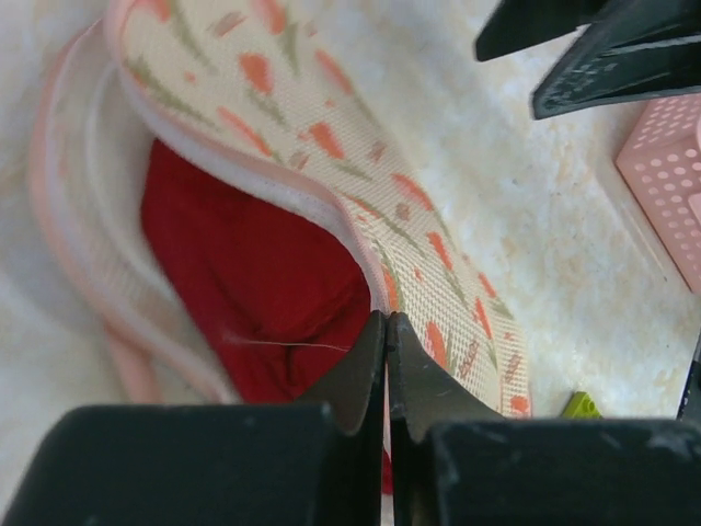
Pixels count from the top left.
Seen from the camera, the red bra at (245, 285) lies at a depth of 22.6cm.
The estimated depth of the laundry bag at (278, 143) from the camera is 24.9cm.
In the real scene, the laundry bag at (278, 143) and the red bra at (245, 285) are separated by 7.7cm, point to point.
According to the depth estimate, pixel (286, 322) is 23.1cm from the camera.
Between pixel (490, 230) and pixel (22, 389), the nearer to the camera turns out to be pixel (22, 389).
